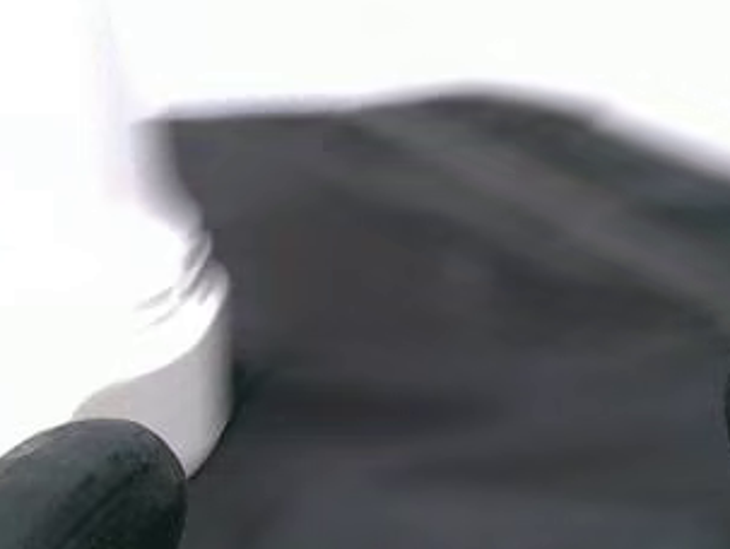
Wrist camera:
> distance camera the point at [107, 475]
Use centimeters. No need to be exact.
9 centimeters
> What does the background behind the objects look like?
It is a very bright, washed-out white with no clear detail.
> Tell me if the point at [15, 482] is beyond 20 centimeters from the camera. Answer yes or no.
No
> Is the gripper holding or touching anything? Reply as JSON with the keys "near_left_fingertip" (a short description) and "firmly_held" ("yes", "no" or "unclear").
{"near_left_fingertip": "white object with a curved, wrinkled edge", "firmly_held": "unclear"}
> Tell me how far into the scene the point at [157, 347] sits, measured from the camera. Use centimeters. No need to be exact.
26 centimeters
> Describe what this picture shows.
A blurry close-up shows a white object with a curved, wrinkled edge at the left, a large dark grey, cloth-like area beside it, and a dark rounded gripper finger in the lower left corner.
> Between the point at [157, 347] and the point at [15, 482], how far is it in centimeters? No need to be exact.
18 centimeters
